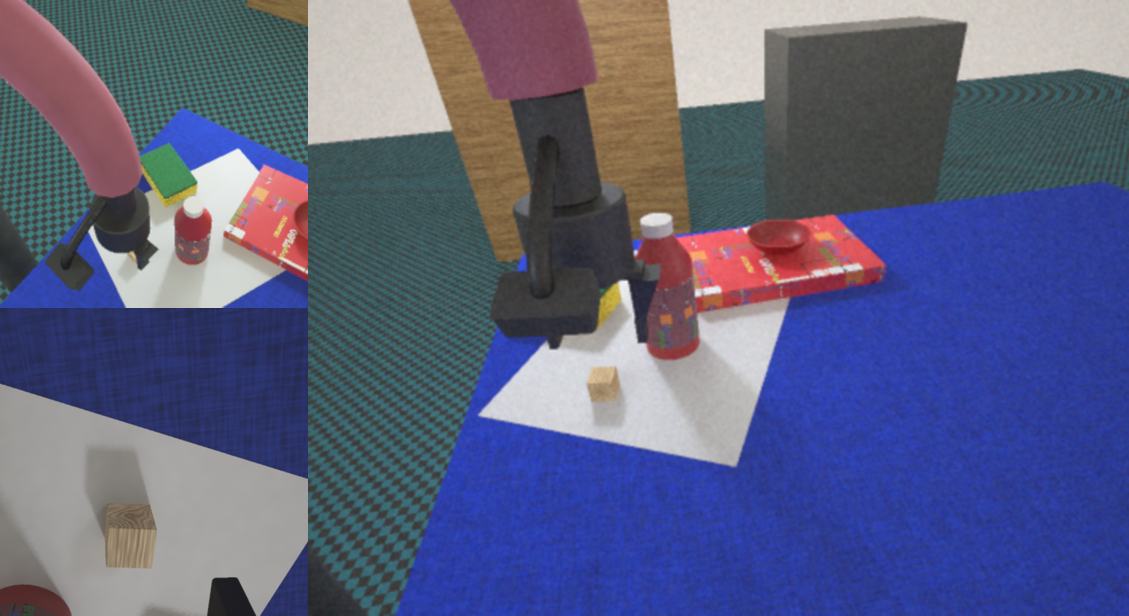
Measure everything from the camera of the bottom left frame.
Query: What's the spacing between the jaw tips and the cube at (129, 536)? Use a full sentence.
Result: The separation between the fingertips and the cube at (129, 536) measures 2.6 inches.
